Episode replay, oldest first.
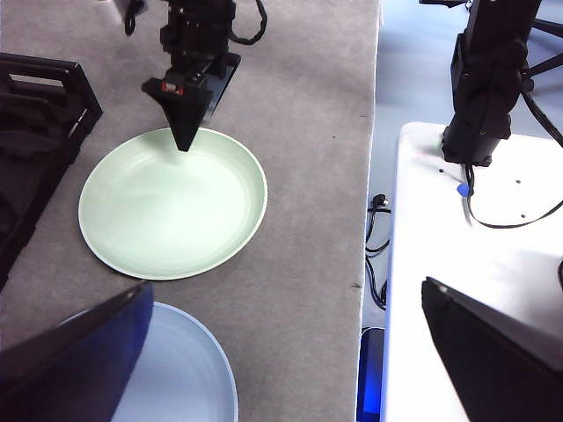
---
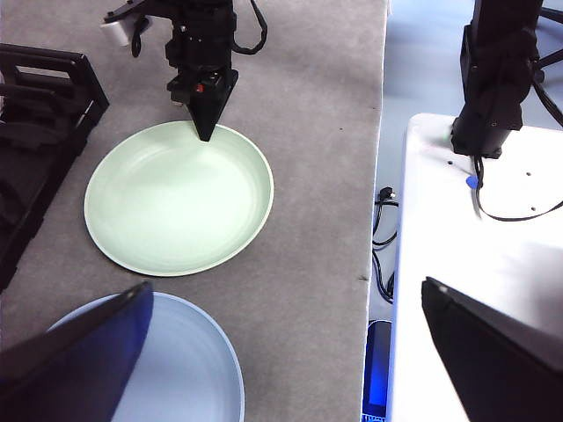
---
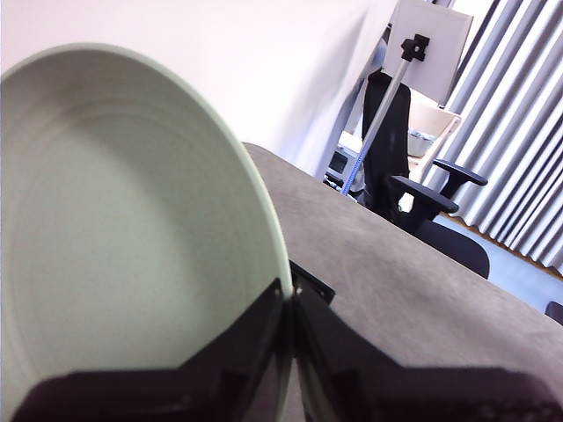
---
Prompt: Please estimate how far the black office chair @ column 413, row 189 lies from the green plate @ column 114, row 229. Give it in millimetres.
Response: 1231 millimeters

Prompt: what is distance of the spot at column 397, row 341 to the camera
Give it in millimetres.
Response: 531 millimeters

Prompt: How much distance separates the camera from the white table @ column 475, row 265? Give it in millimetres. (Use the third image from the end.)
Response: 431 millimeters

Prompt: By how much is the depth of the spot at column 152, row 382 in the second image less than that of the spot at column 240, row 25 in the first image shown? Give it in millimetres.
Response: 284 millimeters

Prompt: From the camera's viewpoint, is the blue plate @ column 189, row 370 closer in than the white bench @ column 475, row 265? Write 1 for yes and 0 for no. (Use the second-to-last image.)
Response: 1

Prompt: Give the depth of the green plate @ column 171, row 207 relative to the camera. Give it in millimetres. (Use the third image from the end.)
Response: 454 millimeters

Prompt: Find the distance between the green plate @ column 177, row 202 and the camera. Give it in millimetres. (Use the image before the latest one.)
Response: 450 millimeters

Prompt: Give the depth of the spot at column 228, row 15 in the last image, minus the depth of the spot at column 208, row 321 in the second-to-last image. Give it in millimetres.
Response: 325 millimeters

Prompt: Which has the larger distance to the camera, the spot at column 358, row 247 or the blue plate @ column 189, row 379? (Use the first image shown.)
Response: the spot at column 358, row 247

